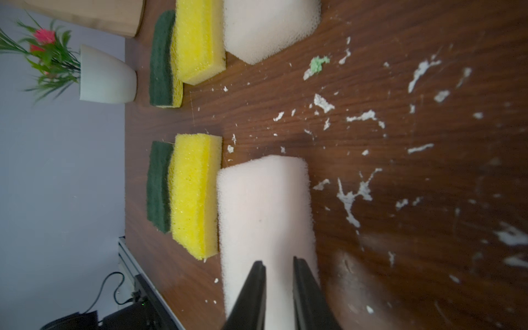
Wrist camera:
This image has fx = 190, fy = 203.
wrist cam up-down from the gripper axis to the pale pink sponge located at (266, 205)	2.0 centimeters up
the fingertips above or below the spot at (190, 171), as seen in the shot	below
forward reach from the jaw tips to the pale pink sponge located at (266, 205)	2.4 centimeters
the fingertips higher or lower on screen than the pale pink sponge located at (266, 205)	lower
